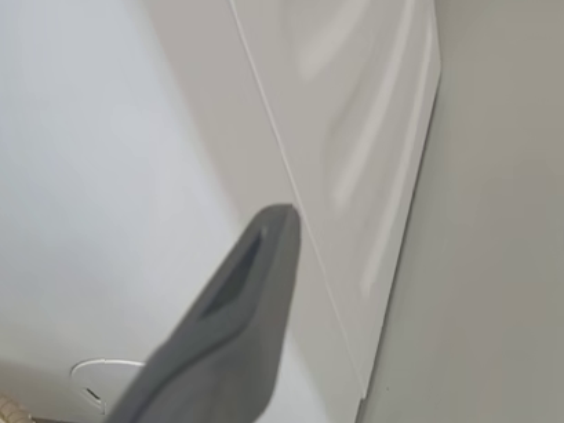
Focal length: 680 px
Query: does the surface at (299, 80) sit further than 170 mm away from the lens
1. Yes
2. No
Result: 1
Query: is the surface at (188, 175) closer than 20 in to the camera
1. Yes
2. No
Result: 1
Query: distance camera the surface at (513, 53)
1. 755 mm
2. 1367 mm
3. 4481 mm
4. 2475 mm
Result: 1
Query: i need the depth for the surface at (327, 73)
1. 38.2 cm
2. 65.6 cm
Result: 1
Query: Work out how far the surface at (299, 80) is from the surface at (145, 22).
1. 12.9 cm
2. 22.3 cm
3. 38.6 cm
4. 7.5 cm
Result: 1
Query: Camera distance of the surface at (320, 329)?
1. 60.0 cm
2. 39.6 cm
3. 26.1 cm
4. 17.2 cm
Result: 2
